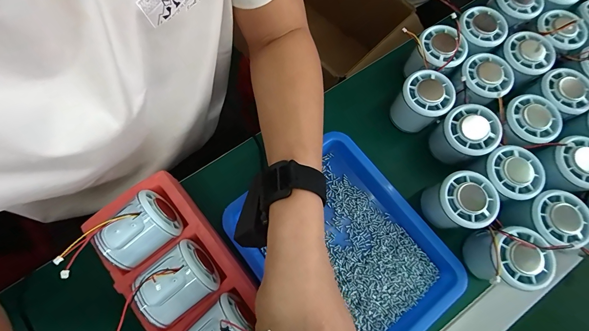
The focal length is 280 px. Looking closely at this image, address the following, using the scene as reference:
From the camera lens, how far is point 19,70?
14.8cm

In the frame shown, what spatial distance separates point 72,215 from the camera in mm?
375

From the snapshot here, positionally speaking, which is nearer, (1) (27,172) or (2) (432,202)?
(1) (27,172)

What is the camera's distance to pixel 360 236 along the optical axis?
0.32m

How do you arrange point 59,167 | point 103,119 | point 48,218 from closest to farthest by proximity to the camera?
point 103,119 < point 59,167 < point 48,218

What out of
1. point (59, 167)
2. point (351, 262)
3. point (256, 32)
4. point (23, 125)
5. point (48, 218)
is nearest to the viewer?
point (23, 125)

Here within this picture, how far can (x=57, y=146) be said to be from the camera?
0.605ft

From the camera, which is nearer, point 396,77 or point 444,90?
point 444,90

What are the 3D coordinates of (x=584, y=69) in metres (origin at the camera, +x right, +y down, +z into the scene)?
(0.329, -0.109, 0.319)

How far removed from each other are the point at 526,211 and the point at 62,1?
404mm

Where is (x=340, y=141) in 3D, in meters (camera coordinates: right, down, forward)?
(0.054, -0.028, 0.330)

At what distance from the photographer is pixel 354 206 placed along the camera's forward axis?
1.079ft

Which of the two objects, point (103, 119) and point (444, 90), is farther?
point (444, 90)

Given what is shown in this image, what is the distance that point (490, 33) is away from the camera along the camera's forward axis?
336 millimetres

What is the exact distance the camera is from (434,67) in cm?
32.7

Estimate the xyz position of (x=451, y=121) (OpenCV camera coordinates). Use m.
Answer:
(0.169, -0.047, 0.304)

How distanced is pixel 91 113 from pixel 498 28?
0.43m

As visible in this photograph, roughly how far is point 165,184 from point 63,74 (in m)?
0.15

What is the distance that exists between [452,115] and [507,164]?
73mm

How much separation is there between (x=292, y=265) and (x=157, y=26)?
18.8cm

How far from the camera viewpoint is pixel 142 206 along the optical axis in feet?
0.84

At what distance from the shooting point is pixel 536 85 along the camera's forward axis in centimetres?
32.3

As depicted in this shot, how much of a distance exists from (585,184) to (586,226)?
0.140ft
